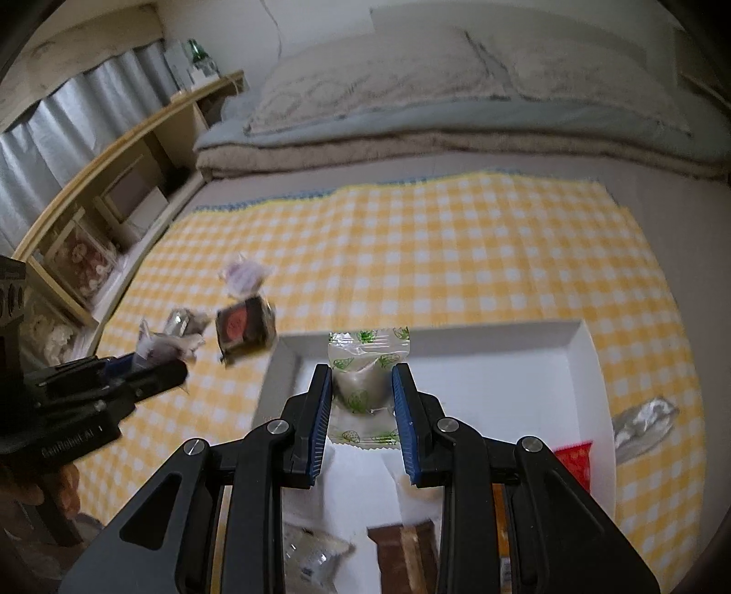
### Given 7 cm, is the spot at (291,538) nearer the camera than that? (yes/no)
no

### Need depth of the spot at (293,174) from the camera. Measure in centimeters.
63.9 cm

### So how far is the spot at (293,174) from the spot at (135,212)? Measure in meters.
0.466 m

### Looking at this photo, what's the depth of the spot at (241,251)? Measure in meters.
0.463 m

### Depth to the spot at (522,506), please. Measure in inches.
1.8 in

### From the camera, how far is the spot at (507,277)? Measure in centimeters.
30.2 cm

